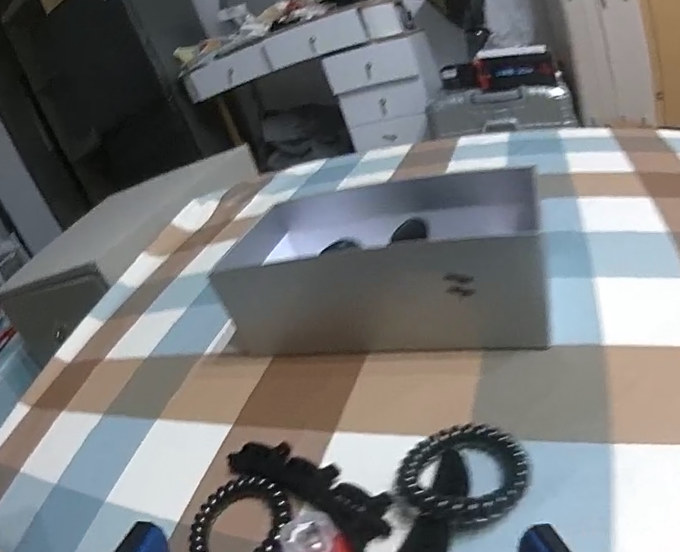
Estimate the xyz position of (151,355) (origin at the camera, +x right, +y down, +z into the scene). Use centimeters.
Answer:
(-14.9, 5.7, 34.7)

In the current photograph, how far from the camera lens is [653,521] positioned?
0.12 meters

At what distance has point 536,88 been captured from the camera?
129.2 centimetres

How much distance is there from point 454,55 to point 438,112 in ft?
2.12

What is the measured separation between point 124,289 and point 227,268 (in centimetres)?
30.3

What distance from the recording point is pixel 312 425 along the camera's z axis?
22.2 centimetres

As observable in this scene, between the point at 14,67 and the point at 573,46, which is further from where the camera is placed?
the point at 14,67

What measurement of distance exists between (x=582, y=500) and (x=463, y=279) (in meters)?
0.11

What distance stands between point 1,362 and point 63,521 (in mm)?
774

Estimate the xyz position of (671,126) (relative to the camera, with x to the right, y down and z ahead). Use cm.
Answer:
(148.5, -80.8, 170.8)

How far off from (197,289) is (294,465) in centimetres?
26.6

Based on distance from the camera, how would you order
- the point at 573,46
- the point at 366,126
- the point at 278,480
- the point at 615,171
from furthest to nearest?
the point at 366,126, the point at 573,46, the point at 615,171, the point at 278,480

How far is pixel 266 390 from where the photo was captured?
259 mm

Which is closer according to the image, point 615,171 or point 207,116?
point 615,171

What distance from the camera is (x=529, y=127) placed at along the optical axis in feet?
4.41

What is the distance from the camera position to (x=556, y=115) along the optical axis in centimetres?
129.2

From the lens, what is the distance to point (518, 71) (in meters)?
1.29

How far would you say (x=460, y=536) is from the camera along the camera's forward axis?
0.482ft

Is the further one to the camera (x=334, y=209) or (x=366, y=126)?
(x=366, y=126)

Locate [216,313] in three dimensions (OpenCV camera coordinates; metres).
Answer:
(-0.099, 0.027, 0.366)

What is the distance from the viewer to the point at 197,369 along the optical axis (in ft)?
1.00

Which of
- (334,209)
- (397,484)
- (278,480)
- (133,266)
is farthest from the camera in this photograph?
(133,266)

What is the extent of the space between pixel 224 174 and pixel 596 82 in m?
1.32
